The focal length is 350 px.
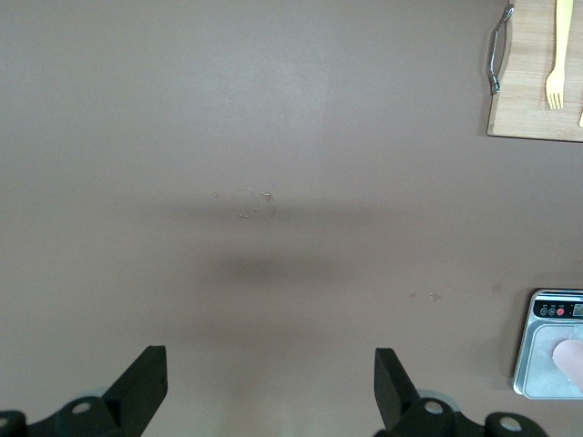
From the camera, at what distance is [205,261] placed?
0.571 m

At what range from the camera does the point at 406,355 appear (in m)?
0.626

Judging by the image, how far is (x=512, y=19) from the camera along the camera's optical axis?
0.497 meters

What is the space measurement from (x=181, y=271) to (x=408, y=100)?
1.451 ft

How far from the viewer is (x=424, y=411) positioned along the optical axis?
102 millimetres

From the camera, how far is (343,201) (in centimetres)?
55.6

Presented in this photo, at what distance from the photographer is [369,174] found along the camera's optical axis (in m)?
0.547

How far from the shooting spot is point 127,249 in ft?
1.840

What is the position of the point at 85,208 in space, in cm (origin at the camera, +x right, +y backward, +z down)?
(-32.4, -54.2, -2.2)

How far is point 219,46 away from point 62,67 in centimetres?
22.3

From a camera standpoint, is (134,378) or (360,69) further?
(360,69)

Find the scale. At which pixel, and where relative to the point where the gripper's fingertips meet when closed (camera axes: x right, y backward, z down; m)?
[547,365], offset (0.450, -0.445, 0.187)

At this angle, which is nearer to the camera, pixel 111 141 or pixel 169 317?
pixel 111 141

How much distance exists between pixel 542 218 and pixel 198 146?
0.565m

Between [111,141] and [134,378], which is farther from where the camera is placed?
[111,141]

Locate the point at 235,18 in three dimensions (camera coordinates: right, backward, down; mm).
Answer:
(-82, -488, -284)

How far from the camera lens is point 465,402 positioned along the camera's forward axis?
0.654 m

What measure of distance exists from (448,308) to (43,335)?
2.267 feet
